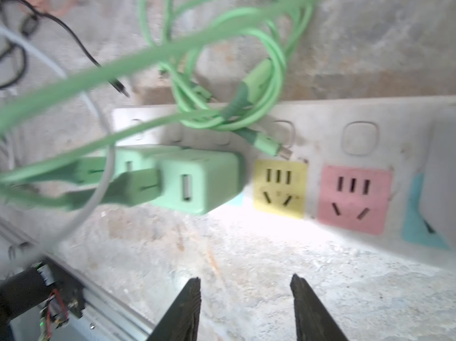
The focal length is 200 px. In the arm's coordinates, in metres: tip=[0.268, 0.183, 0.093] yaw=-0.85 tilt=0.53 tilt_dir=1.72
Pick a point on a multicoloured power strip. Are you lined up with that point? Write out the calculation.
Multicoloured power strip: at (357, 131)
Spot straight below the gripper: (287, 222)
Gap right in the image ≈ 0.043 m
Gap up in the image ≈ 0.069 m
Image right, in the arm's axes = (cos(yaw), sin(yaw)) = (cos(-0.85), sin(-0.85)) = (0.660, -0.751)
Image up, in the arm's axes = (-sin(yaw), cos(yaw)) = (0.751, 0.660)
Move = gap right × image right + gap up × image up = 0.043 × (0.660, -0.751) + 0.069 × (0.751, 0.660) = (0.080, 0.013) m
New position = tip + move = (0.268, 0.183) + (0.080, 0.013) = (0.348, 0.196) m
Length of the move = √(0.080² + 0.013²) = 0.081 m
Lined up (within 0.02 m)? 0.081 ≥ 0.02, so no
